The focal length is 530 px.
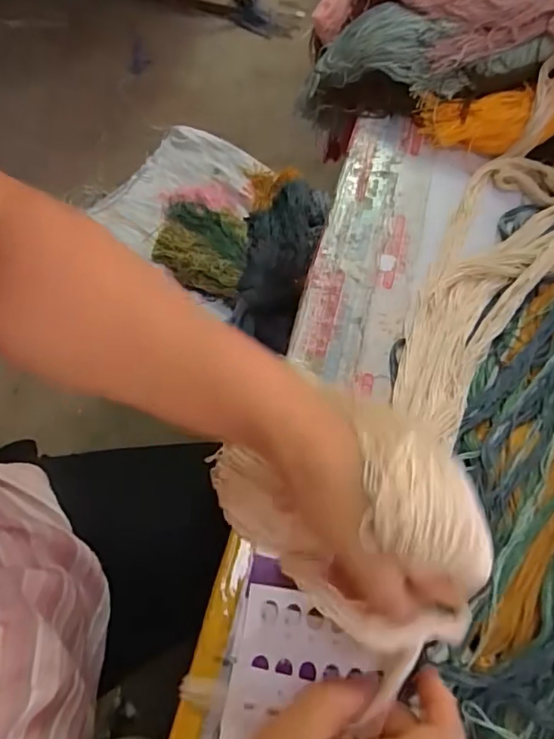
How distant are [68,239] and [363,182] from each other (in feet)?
0.951

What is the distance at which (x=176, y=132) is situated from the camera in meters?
1.236

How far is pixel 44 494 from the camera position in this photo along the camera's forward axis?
0.443 metres

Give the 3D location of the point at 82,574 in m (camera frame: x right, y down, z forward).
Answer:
(-0.142, 0.147, 0.409)

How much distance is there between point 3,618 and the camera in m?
0.327

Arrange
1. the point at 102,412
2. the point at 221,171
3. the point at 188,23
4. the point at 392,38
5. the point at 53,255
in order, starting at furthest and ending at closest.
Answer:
the point at 188,23, the point at 221,171, the point at 102,412, the point at 392,38, the point at 53,255

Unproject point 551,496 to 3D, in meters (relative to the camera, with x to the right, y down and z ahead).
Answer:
(0.171, 0.077, 0.338)

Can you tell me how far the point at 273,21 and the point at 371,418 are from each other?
1.614 meters

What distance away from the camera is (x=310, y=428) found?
25.7cm

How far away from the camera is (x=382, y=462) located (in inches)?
10.40

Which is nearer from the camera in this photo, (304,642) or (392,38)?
(304,642)

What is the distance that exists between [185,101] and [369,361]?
4.341 ft

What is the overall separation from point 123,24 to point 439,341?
62.05 inches

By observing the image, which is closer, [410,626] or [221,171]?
[410,626]

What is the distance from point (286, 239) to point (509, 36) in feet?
2.236

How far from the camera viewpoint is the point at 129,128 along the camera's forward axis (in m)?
1.259

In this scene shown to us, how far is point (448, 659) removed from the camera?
32.0 cm

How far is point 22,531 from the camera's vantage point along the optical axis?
37.2 cm

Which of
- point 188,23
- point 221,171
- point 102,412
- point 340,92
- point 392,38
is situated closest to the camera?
point 392,38

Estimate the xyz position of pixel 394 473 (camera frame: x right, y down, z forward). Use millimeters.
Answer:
(56, 48, 259)

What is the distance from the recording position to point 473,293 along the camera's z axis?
41.6cm

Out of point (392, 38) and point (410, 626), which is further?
point (392, 38)

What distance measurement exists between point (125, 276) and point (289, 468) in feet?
0.422
